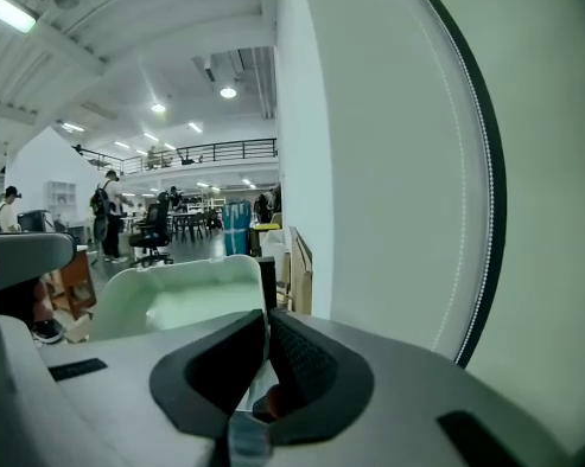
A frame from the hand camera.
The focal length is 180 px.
Of point column 380, row 159 and point column 417, row 339, the one in front from the camera's view is point column 380, row 159.
From point column 388, row 189 to point column 417, row 339 it is 20.1 centimetres.
Point column 192, row 280 lies at roughly 14.4 centimetres from the camera.
Along the camera's viewing axis, point column 388, row 189 is 16.8 centimetres out.
The depth of point column 356, row 121 is 15.6 centimetres.
